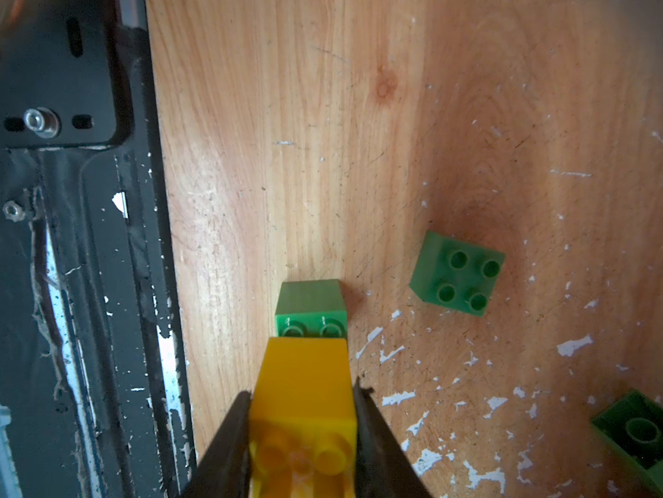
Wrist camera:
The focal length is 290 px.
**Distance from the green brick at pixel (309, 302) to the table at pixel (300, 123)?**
82 mm

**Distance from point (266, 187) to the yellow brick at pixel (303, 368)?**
88 mm

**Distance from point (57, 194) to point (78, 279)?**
44 mm

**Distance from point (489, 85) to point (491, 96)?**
5 mm

